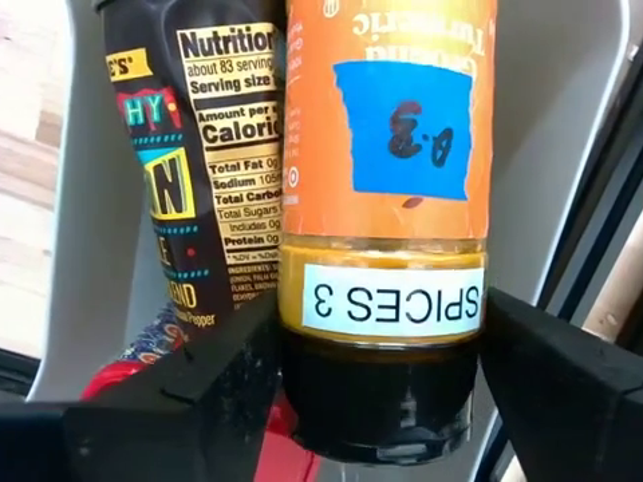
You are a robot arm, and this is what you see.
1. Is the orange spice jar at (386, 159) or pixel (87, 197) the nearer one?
The orange spice jar at (386, 159)
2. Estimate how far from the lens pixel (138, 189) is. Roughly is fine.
18 cm
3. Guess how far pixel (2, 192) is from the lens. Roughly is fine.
19 cm
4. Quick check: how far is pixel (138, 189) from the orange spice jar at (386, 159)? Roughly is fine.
13 cm
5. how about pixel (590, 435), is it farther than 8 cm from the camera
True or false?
False
